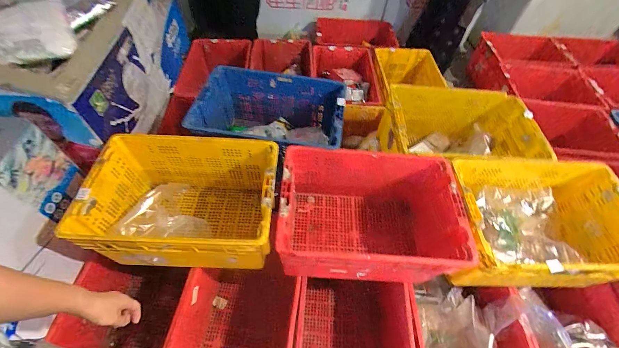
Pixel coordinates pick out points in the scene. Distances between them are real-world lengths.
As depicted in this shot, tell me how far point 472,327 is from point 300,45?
5.794 ft

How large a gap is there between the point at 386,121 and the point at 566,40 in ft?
5.975

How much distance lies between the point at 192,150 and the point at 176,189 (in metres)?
0.219

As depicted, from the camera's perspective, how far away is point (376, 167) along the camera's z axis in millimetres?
1043

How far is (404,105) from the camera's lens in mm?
1253

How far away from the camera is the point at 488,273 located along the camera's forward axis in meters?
0.858

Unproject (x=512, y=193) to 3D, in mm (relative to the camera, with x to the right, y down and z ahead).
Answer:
(809, 80, 1103)

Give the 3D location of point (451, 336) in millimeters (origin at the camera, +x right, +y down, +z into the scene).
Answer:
(553, 634, 1080)

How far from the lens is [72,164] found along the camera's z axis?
0.951 metres

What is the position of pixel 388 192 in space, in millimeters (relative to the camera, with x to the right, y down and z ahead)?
(327, 77, 1139)

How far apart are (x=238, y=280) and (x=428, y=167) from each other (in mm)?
969

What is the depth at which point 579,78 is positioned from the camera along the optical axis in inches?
74.34

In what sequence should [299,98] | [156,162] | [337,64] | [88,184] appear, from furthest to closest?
1. [337,64]
2. [299,98]
3. [156,162]
4. [88,184]

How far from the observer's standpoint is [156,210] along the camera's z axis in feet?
3.332

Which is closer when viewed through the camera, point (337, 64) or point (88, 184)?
point (88, 184)

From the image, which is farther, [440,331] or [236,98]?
[236,98]

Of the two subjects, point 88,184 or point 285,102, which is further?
point 285,102

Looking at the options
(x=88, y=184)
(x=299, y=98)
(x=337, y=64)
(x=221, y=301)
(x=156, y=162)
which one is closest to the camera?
(x=88, y=184)

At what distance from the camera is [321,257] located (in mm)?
801

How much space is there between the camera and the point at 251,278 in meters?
1.307

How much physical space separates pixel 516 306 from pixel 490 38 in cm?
191.6

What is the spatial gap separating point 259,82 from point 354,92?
710 mm

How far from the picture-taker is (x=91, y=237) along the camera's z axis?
76.0 cm
